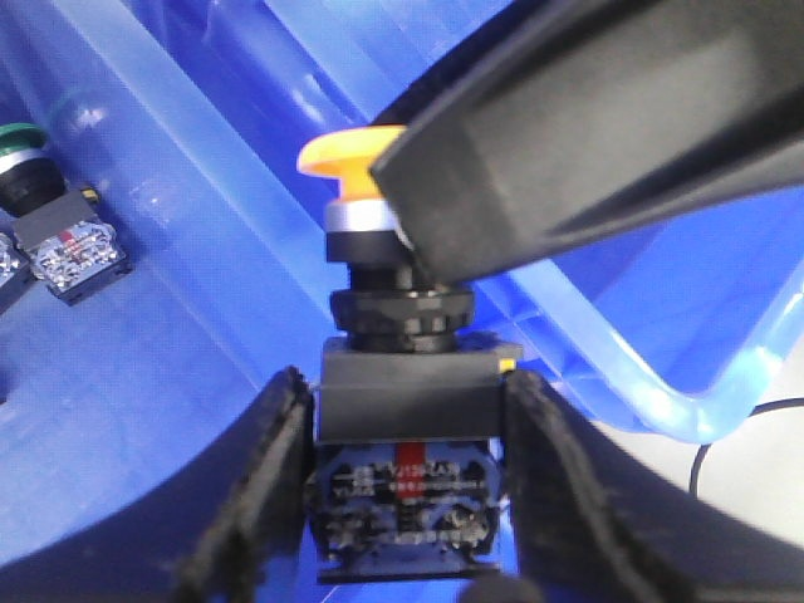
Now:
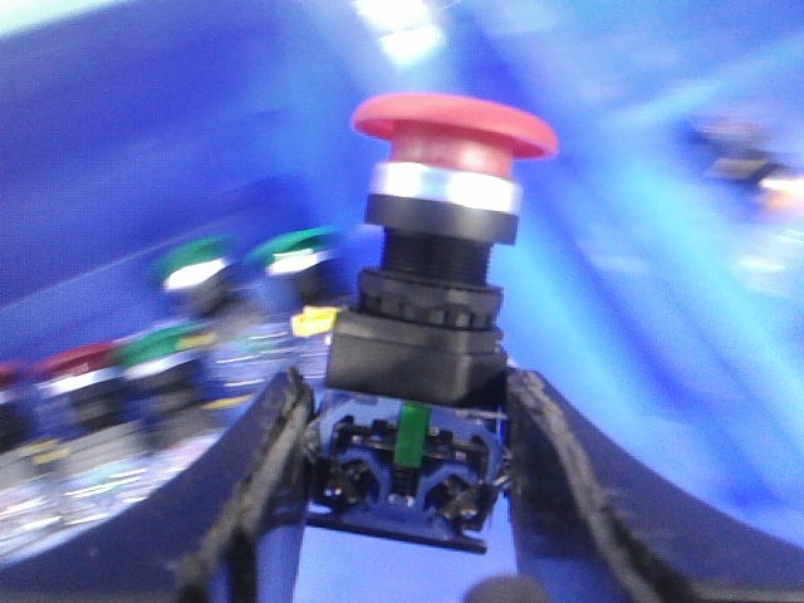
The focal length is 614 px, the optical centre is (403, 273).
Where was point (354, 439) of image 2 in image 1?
moved
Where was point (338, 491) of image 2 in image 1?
moved
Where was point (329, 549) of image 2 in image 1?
[120, 453]
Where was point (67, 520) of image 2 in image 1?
out of view
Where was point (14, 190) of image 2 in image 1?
out of view
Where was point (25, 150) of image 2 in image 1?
out of view
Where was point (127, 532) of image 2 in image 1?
on the gripper
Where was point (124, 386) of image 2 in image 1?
out of view
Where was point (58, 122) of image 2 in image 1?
out of view
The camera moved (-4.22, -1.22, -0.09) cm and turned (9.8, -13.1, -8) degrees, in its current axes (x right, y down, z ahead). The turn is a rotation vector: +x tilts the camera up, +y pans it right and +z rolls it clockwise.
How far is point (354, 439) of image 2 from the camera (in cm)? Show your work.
Same point in image 1: it moved, so can't triangulate
Depth by eye ≈ 11.0 cm
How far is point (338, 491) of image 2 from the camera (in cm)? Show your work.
Same point in image 1: it moved, so can't triangulate
Depth by eye ≈ 11.1 cm
